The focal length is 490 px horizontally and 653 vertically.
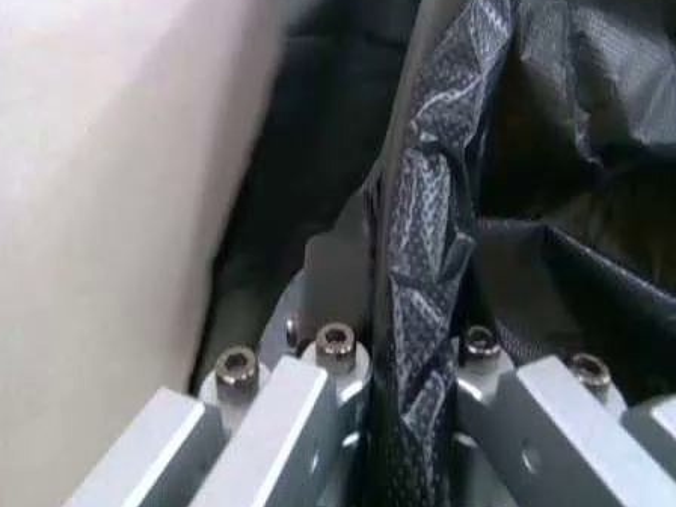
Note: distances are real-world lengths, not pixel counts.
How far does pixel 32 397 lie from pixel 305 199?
0.237m

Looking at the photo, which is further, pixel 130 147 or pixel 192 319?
pixel 192 319

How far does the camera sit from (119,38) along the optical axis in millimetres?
285

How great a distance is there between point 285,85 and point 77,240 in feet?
0.556

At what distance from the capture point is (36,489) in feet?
1.326

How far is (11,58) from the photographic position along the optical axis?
26.5cm

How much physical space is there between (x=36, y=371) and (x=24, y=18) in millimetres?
195

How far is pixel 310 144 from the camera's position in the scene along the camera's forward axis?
306mm

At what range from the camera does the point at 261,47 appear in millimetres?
326

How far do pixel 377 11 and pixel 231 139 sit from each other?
0.122m

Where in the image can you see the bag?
(421,267)

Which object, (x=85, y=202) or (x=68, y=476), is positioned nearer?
(x=85, y=202)

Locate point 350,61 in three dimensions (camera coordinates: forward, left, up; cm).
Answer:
(30.8, -0.8, 9.2)

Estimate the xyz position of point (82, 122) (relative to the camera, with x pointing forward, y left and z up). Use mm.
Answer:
(297, 158, 60)

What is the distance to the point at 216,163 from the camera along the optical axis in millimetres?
350

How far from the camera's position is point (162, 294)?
14.94 inches

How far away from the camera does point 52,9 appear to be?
0.263 meters

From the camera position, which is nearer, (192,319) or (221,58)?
(221,58)
